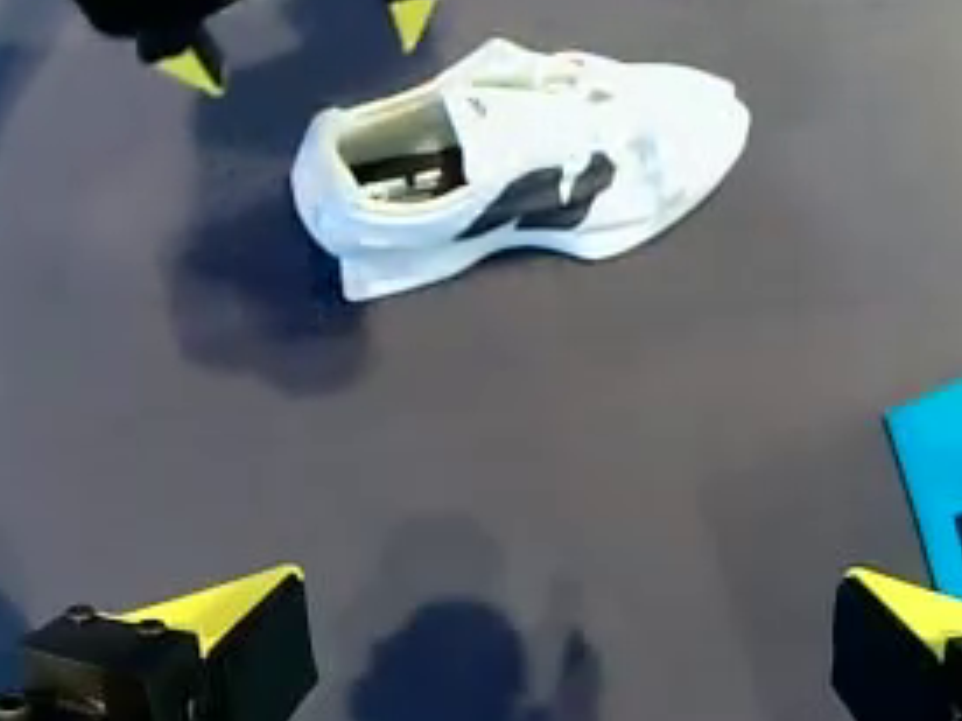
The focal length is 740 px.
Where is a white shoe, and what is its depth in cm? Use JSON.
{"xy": [529, 173], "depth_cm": 38.3}
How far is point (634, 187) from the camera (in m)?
0.431
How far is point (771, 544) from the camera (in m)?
0.431
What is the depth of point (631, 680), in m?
0.392
